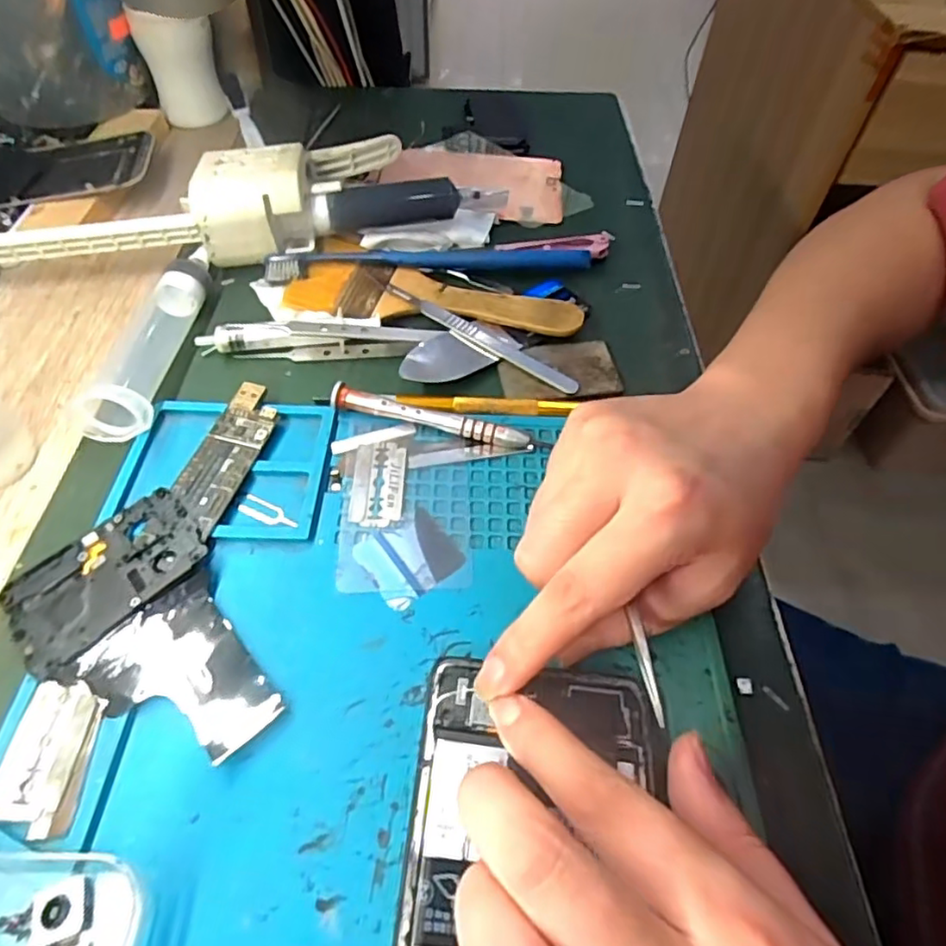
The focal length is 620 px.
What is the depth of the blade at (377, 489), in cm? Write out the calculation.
Edges: (384, 441), (375, 528)
True size across the view ≈ 3.8 cm
Apparent size = √((384 - 375)² + (528 - 441)²) = 87 px
Depth = focal length × true size / apparent size = 620 × 3.8 / 87 = 27.1 cm
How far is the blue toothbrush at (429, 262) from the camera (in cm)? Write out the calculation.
Edges: (265, 266), (592, 258)
True size across the view ≈ 18.8 cm
Apparent size = √((592 - 265)² + (266 - 258)²) = 327 px
Depth = focal length × true size / apparent size = 620 × 18.8 / 327 = 35.6 cm
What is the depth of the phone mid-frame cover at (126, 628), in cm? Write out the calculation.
Edges: (77, 541), (217, 764)
True size across the view ≈ 9.5 cm
Apparent size = √((217 - 77)² + (764 - 541)²) = 263 px
Depth = focal length × true size / apparent size = 620 × 9.5 / 263 = 22.4 cm
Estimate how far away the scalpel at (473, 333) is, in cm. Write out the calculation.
Edges: (397, 296), (579, 383)
True size across the view ≈ 10.8 cm
Apparent size = √((579 - 397)² + (383 - 296)²) = 202 px
Depth = focal length × true size / apparent size = 620 × 10.8 / 202 = 33.1 cm
